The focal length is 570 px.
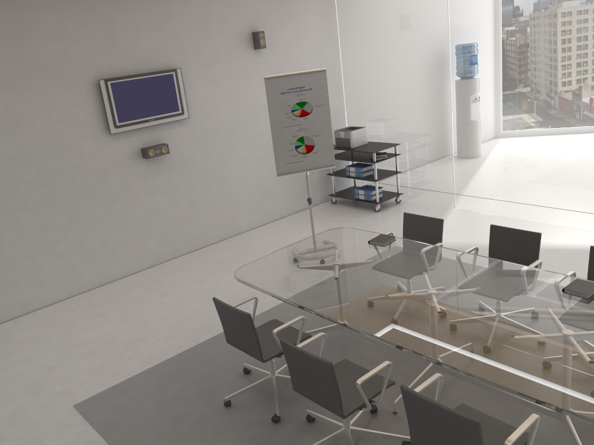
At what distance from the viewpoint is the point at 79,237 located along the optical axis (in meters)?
6.28

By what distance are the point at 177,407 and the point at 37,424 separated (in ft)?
3.39

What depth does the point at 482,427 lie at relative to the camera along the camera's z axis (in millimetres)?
2952

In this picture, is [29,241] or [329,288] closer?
[329,288]

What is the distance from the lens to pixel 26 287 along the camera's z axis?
5984 mm

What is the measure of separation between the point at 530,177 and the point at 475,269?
3164 millimetres

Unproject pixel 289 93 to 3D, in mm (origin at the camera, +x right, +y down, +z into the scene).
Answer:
(-81, -1340, 5936)

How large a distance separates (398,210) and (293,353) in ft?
16.2

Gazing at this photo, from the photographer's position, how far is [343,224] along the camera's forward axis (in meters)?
7.60

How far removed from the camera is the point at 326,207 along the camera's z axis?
845 centimetres

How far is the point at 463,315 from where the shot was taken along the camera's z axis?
348 cm

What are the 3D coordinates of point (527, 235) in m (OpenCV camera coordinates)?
(1.79, 0.10, 4.45)

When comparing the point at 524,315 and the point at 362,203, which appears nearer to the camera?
the point at 524,315

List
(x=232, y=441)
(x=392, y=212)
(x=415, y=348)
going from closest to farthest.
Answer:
(x=415, y=348) < (x=232, y=441) < (x=392, y=212)

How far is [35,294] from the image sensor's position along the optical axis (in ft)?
19.9

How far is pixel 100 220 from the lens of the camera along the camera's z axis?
6405 millimetres

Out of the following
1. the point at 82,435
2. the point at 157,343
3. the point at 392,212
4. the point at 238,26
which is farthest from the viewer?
the point at 392,212

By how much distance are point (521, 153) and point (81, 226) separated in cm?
510

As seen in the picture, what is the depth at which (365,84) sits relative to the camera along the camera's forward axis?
26.9ft

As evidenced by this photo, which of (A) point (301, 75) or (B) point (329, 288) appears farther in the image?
(A) point (301, 75)

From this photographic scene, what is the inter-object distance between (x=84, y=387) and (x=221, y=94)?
4007mm

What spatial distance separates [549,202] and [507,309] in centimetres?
365

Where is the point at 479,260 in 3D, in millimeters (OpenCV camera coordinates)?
(1343, 280, 4217)
